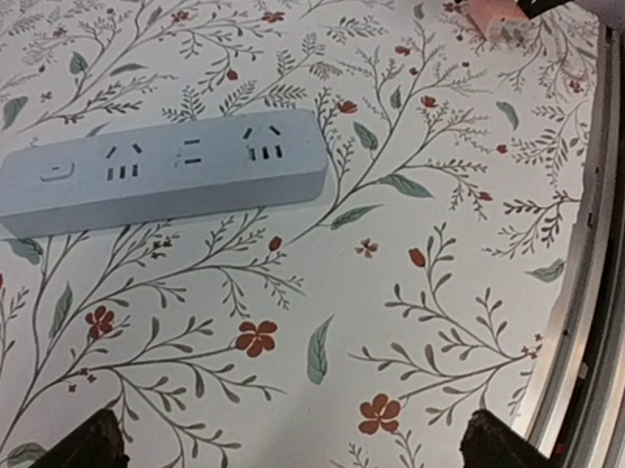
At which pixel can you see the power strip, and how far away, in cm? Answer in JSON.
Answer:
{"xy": [161, 167], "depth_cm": 20.1}

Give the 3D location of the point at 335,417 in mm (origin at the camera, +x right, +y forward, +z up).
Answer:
(10, 175, -77)

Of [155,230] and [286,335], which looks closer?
[286,335]

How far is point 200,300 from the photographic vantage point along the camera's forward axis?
198mm

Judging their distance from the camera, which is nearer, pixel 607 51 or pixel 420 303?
pixel 420 303

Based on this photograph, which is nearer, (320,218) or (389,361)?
(389,361)

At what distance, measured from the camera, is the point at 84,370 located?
17.5 centimetres

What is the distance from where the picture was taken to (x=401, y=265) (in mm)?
214

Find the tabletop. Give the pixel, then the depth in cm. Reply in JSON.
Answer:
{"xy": [466, 167], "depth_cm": 25.1}

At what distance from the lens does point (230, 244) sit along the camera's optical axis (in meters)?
0.214

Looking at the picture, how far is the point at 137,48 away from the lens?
0.292 m

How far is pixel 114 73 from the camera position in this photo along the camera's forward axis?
0.907 feet

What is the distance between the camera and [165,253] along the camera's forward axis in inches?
8.21

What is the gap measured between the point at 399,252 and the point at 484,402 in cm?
8.4

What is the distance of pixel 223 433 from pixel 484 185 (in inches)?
7.46

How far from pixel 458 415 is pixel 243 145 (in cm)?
16.0

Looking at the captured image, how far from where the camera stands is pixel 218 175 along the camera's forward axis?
0.201 meters

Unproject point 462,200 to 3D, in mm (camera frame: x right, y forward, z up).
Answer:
(83, 237, 18)

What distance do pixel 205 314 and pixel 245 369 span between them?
31 mm
